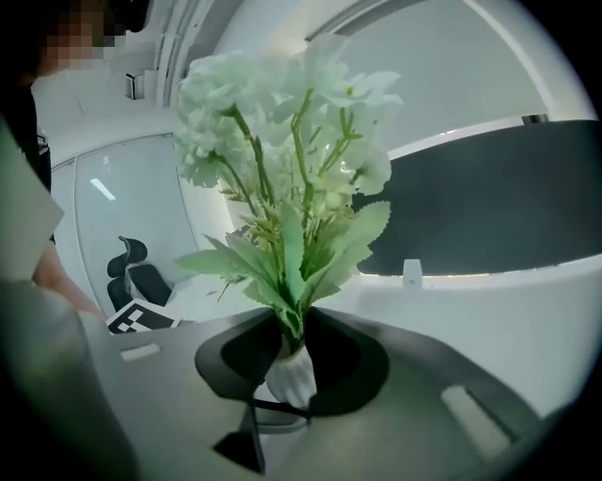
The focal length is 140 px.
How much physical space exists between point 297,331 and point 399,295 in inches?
10.08

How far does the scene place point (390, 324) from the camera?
0.616 ft

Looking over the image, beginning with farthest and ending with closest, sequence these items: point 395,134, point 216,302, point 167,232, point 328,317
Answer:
point 167,232 → point 216,302 → point 395,134 → point 328,317

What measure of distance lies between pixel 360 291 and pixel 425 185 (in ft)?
0.839

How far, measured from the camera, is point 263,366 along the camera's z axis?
0.069 meters

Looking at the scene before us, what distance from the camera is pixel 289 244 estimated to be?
0.084 m

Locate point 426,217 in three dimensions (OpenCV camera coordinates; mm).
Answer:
(224, -36, 199)

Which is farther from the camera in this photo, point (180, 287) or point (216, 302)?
point (180, 287)

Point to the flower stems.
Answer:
(290, 324)

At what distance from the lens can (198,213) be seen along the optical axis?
124.1 cm

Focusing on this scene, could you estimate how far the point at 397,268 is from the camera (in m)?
0.268

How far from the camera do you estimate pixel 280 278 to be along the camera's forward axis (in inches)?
3.66

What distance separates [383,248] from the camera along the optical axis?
0.915 feet

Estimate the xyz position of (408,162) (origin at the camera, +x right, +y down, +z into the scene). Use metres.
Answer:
(0.187, -0.130, 0.190)

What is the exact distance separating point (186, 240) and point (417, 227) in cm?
162.6

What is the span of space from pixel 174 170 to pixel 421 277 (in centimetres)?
193.1

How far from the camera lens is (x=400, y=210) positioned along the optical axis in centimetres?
23.0

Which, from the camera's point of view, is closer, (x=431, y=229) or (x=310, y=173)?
(x=310, y=173)
